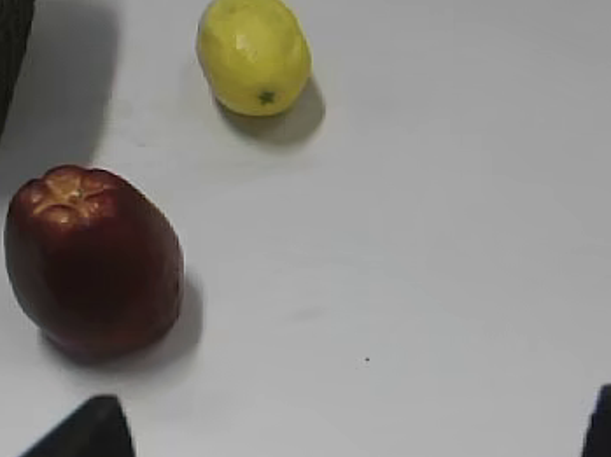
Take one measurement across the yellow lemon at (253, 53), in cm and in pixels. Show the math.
True size ≈ 5.6 cm
Edges: (203, 73), (303, 35)
Size in pixels = √((303 − 203)² + (73 − 35)²) = 107 px
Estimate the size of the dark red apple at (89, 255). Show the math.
True size ≈ 8.4 cm
Edges: (44, 175), (144, 350)
Size in pixels = √((144 − 44)² + (350 − 175)²) = 202 px
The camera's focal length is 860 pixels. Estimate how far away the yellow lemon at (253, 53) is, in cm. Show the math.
Depth = focal length × true size / size in pixels = 860 × 5.6 / 107 = 45.0 cm
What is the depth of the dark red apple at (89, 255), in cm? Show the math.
Depth = focal length × true size / size in pixels = 860 × 8.4 / 202 = 35.8 cm
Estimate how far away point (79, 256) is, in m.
0.338
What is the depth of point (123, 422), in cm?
11.4
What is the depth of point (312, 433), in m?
0.368
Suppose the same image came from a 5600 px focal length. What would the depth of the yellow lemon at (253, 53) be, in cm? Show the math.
Depth = focal length × true size / size in pixels = 5600 × 5.6 / 107 = 293.1 cm
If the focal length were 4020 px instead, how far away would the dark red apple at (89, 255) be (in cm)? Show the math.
Depth = focal length × true size / size in pixels = 4020 × 8.4 / 202 = 167.2 cm
